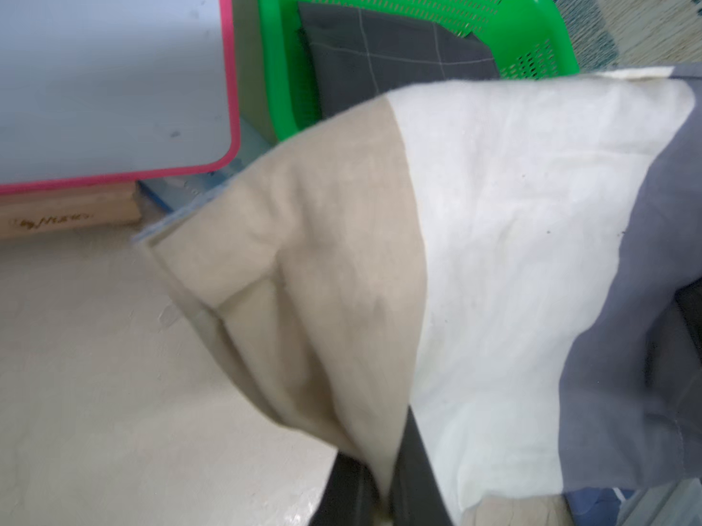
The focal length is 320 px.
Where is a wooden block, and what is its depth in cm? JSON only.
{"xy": [19, 214], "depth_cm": 18.0}
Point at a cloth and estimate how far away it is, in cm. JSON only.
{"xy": [448, 256], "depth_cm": 9.0}
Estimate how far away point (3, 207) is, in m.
0.17
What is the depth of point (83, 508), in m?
0.20
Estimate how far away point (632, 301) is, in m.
0.15
